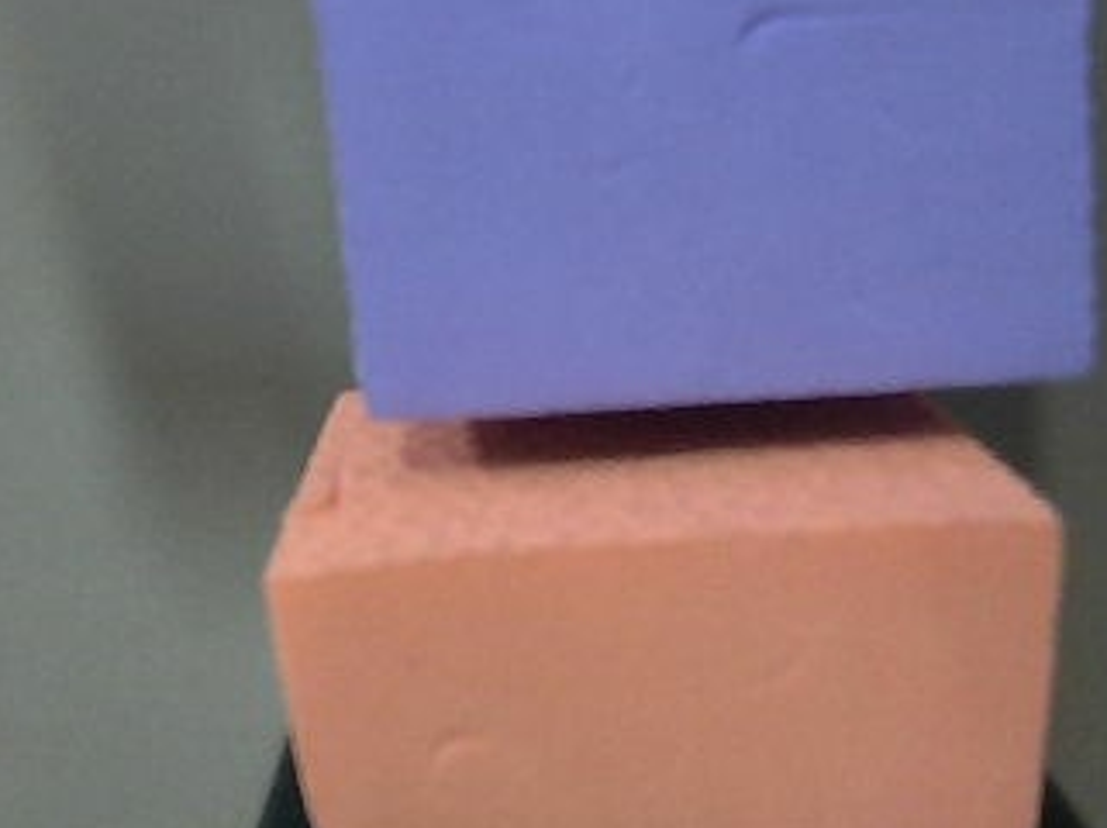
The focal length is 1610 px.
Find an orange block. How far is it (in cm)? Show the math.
Location: (667, 695)
Opposite edges: (310, 811), (1031, 816)
Size in the image = √((1031 − 310)² + (816 − 811)²) = 721 px
Physical size ≈ 5.5 cm
Depth = focal length × physical size / size in the image = 1610 × 5.5 / 721 = 12.3 cm
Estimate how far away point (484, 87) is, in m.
0.128
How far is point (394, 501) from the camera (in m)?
0.126
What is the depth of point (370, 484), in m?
0.131
